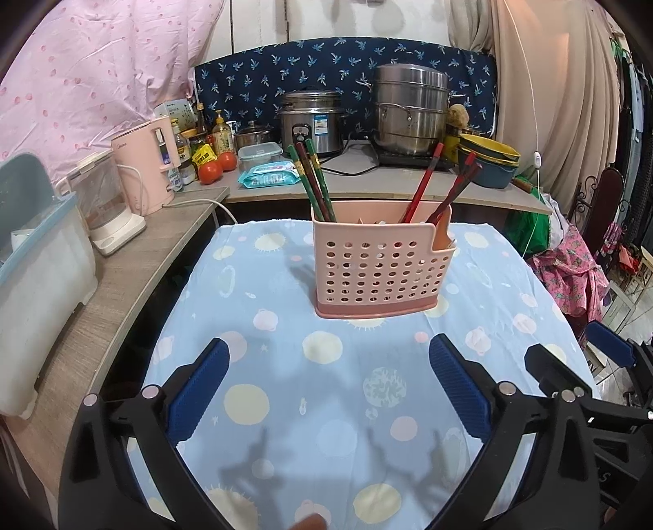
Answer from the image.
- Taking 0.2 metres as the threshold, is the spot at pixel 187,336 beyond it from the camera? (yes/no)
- yes
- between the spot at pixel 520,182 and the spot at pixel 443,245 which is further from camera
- the spot at pixel 520,182
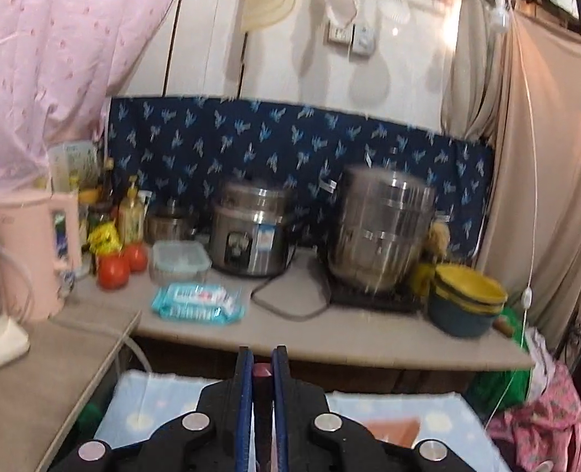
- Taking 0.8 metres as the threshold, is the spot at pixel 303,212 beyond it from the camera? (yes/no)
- yes
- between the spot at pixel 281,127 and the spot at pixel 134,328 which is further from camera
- the spot at pixel 281,127
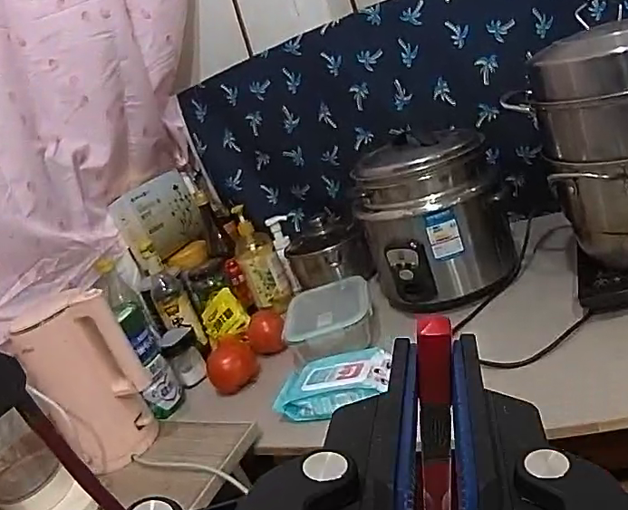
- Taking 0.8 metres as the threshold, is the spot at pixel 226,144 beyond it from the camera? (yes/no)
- yes
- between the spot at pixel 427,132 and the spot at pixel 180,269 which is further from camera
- the spot at pixel 180,269
